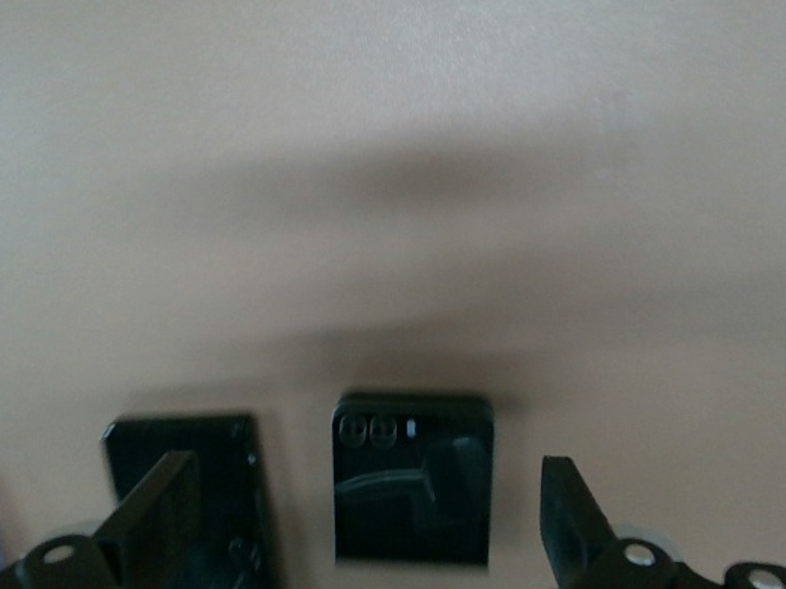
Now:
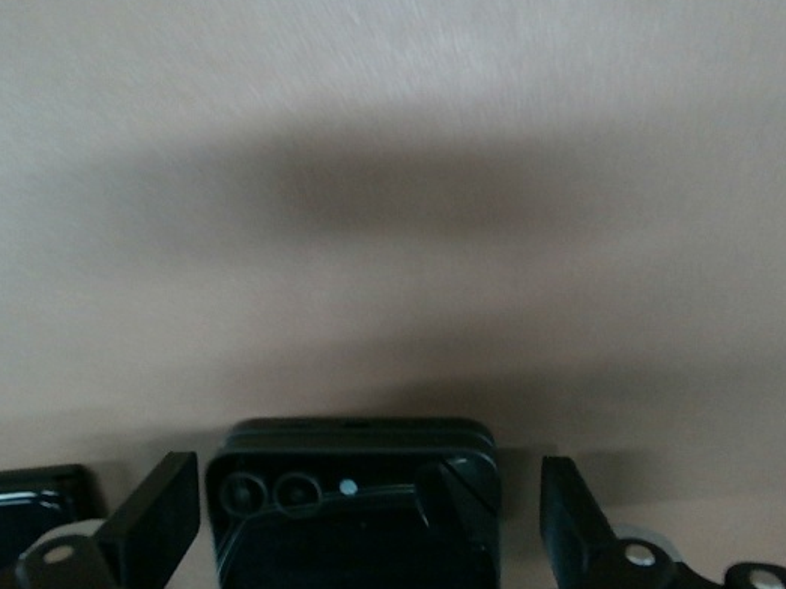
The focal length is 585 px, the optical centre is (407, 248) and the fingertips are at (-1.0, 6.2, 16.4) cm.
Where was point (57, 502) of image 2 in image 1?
[241, 435]
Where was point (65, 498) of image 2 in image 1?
[245, 432]
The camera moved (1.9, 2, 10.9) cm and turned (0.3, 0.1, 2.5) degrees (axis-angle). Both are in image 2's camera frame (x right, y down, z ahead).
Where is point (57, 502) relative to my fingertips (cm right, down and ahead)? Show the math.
In image 1: (241, 435)
Lens distortion: small
Corrected for the turn = (241, 435) rotated by (-0.3, -0.1, -2.5) degrees = (248, 446)
Shift in x = 248 - 57 = 191 px
Pixels from centre = 248 - 407 = -159 px
Depth = (focal length · move right - pixels from centre · move ahead) / shift = (585 · 1.9 - (-159) · 10.9) / 191 = (1111.5 - (-1733.1)) / 191 = 2844.6 / 191 = 14.9 cm
Right of the camera ≈ -9.0 cm
Down from the camera ≈ 6.6 cm
From the fingertips = (right, down, depth) - fingertips = (-9.0, 6.6, 14.9) - (-1.0, 6.2, 16.4) = (-8.0, 0.4, -1.5) cm
If I closed now, would that point be between the fingertips? no
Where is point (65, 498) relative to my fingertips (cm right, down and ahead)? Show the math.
In image 1: (245, 432)
Lens distortion: small
Corrected for the turn = (245, 432) rotated by (-0.3, -0.1, -2.5) degrees = (252, 442)
Shift in x = 252 - 65 = 187 px
Pixels from centre = 252 - 407 = -155 px
Depth = (focal length · move right - pixels from centre · move ahead) / shift = (585 · 1.9 - (-155) · 10.9) / 187 = (1111.5 - (-1689.5)) / 187 = 2801 / 187 = 15.0 cm
Right of the camera ≈ -8.9 cm
Down from the camera ≈ 6.5 cm
From the fingertips = (right, down, depth) - fingertips = (-8.9, 6.5, 15.0) - (-1.0, 6.2, 16.4) = (-7.9, 0.3, -1.4) cm
If I closed now, would that point be between the fingertips? no
